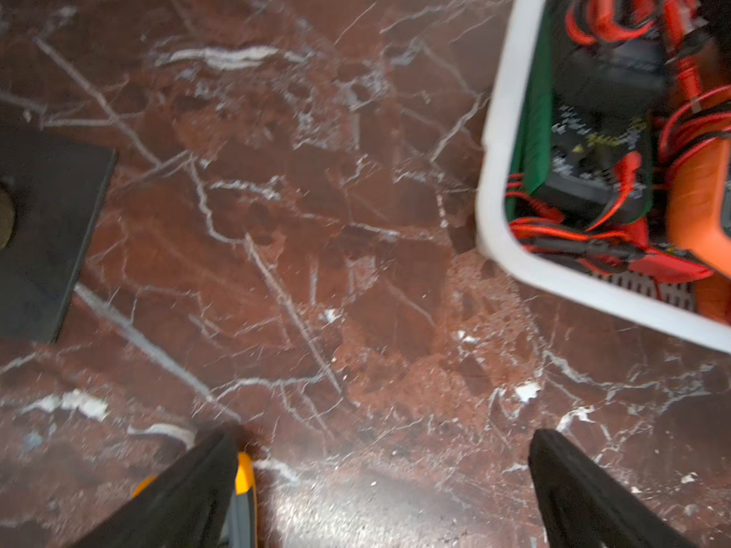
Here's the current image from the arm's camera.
Input: Find the distance between pixel (x=600, y=350) and the camera. Roughly is fine.
Output: The depth is 0.26 m.
Input: Which one's nearer, pixel (x=576, y=131) or pixel (x=119, y=322)?
Output: Pixel (x=576, y=131) is in front.
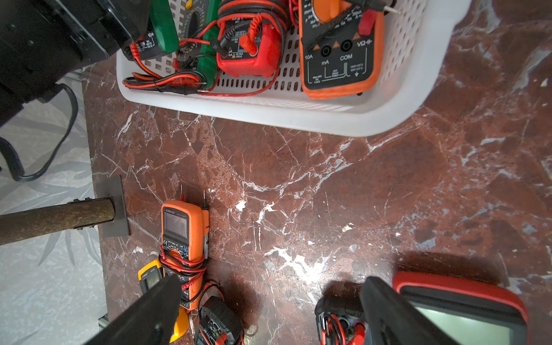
Input: Find the distance between pixel (x=435, y=32) and the camera. Roughly is fine.
Output: The depth is 0.10 m.
Input: Which one's nearer, pixel (x=224, y=231) or pixel (x=272, y=16)?
Output: Pixel (x=272, y=16) is in front.
